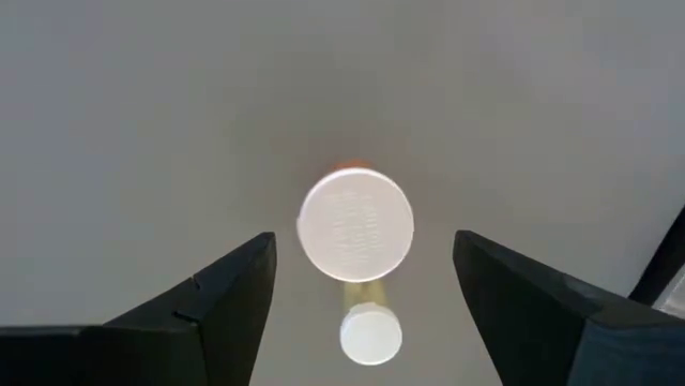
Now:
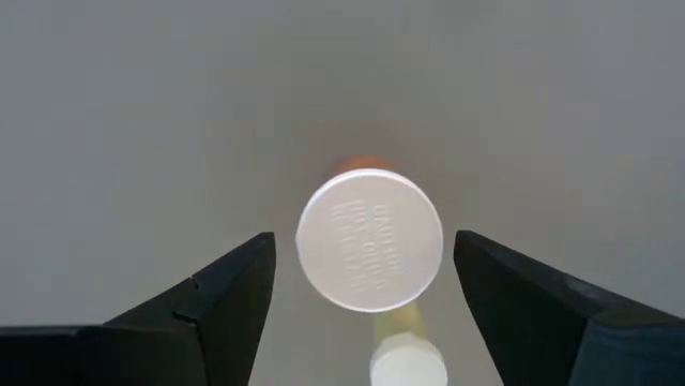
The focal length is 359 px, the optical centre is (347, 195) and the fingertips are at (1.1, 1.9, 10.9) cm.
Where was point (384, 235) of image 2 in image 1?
[369, 220]
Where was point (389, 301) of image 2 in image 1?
[367, 274]
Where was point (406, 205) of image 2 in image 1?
[386, 197]
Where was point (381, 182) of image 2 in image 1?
[367, 179]
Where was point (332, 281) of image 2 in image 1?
[325, 256]
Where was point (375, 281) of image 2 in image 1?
[359, 256]
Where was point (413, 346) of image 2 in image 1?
[375, 312]
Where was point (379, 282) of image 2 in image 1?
[362, 257]
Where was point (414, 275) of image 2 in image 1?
[390, 253]
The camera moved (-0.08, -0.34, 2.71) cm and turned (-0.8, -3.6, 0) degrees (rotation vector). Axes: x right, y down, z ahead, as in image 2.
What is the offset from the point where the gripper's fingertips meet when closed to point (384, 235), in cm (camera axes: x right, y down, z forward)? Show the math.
Match in image 1: (369, 220)
Lens distortion: small
Corrected for the turn = (369, 220) rotated by (0.8, 3.6, 0) degrees = (392, 215)
Shift in y = 215 - 235 = -20 px
Pixels from centre = 215 - 195 = 20 px
Depth = (focal length * move down - pixels from centre * move ahead) / shift = (359 * (-0.34) - 20 * 2.71) / (-20) = (-122.06 - 54.2) / (-20) = -176.26 / (-20) = 8.8 cm
Right of the camera = (x - centre x) * depth / focal length = (384 - 347) * 8.8 / 359 = 0.9 cm
Down from the camera = (y - centre y) * depth / focal length = (235 - 195) * 8.8 / 359 = 1.0 cm
Offset = (right, down, depth) - fingertips = (0.9, 1.0, 8.8) - (1.1, 1.9, 10.9) = (-0.2, -0.9, -2.1) cm
Between the fingers? maybe
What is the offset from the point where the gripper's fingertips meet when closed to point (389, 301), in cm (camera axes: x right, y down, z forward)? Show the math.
Match in image 1: (367, 274)
Lens distortion: small
Corrected for the turn = (367, 274) rotated by (0.8, 3.6, 0) degrees = (390, 269)
Shift in y = 269 - 301 = -32 px
Pixels from centre = 269 - 195 = 74 px
Depth = (focal length * move down - pixels from centre * move ahead) / shift = (359 * (-0.34) - 74 * 2.71) / (-32) = (-122.06 - 200.54) / (-32) = -322.6 / (-32) = 10.1 cm
Right of the camera = (x - centre x) * depth / focal length = (389 - 347) * 10.1 / 359 = 1.2 cm
Down from the camera = (y - centre y) * depth / focal length = (301 - 195) * 10.1 / 359 = 3.0 cm
Offset = (right, down, depth) - fingertips = (1.2, 3.0, 10.1) - (1.1, 1.9, 10.9) = (0.1, 1.1, -0.8) cm
Between the fingers? yes
